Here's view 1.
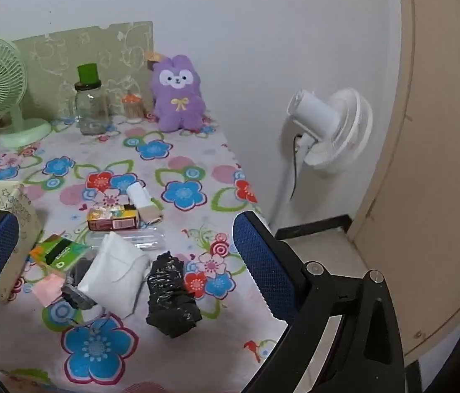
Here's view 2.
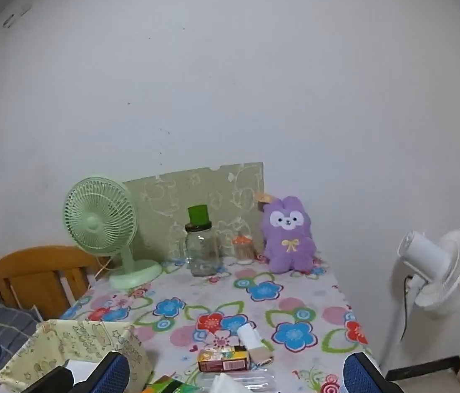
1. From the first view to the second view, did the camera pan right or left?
Left.
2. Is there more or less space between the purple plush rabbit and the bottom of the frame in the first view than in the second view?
More.
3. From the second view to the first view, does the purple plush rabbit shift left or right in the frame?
Left.
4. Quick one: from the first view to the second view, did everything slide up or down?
Down.
